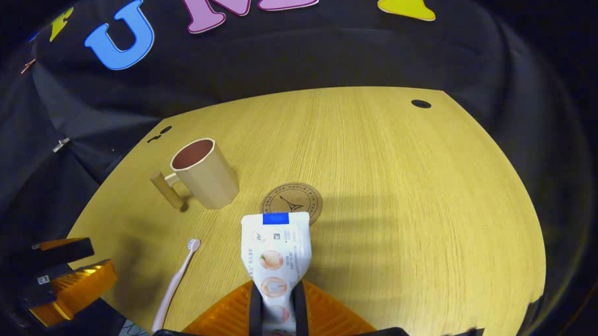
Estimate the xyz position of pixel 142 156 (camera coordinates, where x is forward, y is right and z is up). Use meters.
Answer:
(0.547, -0.502, 0.060)

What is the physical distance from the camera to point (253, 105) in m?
0.63

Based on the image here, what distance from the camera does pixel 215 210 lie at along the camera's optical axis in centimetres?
31.5

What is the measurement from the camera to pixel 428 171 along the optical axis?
293mm

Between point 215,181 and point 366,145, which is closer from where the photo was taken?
point 215,181

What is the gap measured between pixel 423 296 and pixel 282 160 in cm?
32.7

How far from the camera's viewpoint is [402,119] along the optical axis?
0.42 metres

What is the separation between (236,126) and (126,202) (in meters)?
0.36

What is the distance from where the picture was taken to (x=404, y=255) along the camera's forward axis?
202 millimetres

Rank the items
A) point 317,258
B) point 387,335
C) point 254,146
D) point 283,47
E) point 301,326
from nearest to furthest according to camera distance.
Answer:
point 387,335 → point 301,326 → point 317,258 → point 254,146 → point 283,47

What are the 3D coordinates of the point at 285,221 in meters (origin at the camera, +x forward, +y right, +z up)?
(0.136, -0.009, -0.040)

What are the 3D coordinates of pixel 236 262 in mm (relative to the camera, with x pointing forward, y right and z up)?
(235, -79, -136)

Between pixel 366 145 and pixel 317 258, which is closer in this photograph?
pixel 317 258

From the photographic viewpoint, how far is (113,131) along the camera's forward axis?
667mm

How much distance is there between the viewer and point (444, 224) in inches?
8.54

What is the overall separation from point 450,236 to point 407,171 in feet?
0.44

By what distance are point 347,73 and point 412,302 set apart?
0.64 m

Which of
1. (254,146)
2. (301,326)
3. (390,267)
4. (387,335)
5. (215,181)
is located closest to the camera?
(387,335)

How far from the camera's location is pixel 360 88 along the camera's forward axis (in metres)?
0.59

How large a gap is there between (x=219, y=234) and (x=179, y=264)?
0.271ft

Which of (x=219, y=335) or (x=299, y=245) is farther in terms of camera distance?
(x=299, y=245)

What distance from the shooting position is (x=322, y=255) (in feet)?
0.74

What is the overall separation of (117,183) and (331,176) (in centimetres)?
62.0
